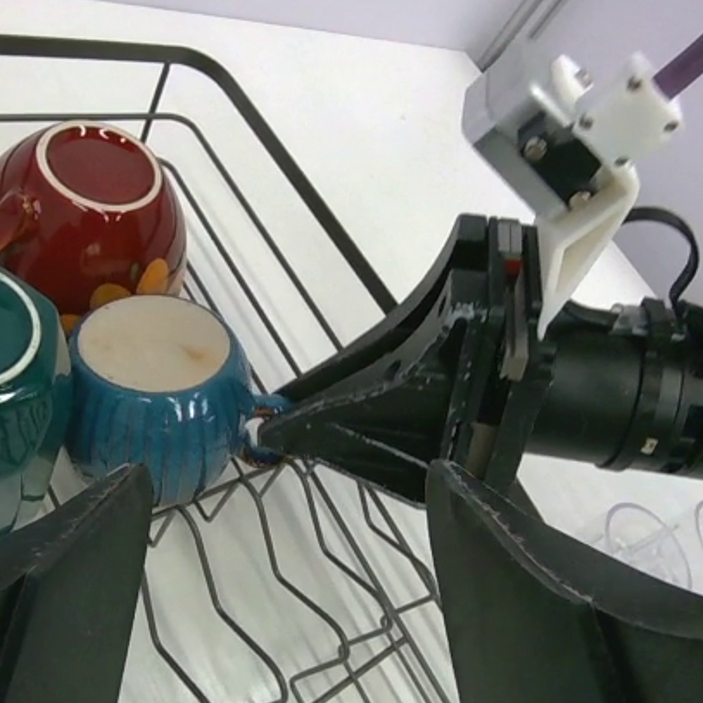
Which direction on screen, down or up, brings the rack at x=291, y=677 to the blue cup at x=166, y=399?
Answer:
Up
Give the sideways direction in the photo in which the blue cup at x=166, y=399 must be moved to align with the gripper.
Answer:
Right
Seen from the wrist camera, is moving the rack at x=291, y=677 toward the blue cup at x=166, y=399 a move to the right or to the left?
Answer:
Left
